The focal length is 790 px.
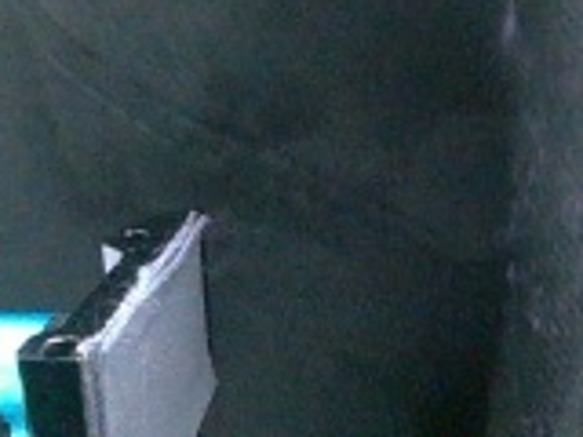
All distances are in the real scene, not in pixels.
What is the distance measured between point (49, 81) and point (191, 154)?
0.076 ft

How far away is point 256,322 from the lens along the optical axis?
0.10 meters

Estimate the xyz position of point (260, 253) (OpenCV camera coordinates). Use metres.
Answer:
(-0.004, 0.004, 0.102)

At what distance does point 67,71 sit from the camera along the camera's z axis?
0.11m

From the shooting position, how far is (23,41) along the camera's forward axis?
0.360 feet

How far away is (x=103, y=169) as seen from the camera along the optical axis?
0.10 meters

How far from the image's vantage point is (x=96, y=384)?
0.07 m

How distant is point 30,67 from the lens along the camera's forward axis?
11.1cm

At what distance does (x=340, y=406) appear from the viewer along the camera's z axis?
12.6cm

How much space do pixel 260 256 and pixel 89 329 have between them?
35mm

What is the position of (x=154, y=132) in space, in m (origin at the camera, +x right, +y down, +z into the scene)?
(-0.018, -0.012, 0.112)

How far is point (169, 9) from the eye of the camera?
0.343 feet

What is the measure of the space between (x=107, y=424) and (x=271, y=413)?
0.05m
